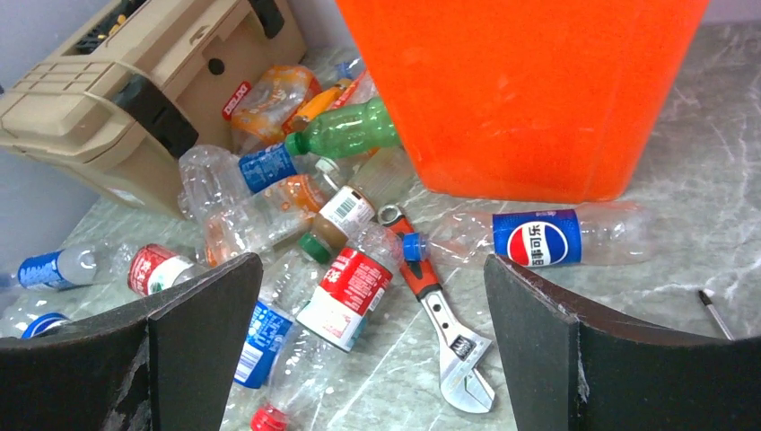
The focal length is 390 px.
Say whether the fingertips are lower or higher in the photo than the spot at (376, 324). In the photo, the fingertips appear higher than the spot at (376, 324).
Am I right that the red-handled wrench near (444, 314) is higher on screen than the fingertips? No.
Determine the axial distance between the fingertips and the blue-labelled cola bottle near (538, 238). Roughly 13.3 cm ahead of the tips.
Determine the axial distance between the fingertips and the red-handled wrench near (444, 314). Roughly 9.4 cm ahead of the tips.
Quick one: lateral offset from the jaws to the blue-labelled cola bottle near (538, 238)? Close to 14.5 cm to the right.
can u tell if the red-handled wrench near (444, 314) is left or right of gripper Right, no doubt.
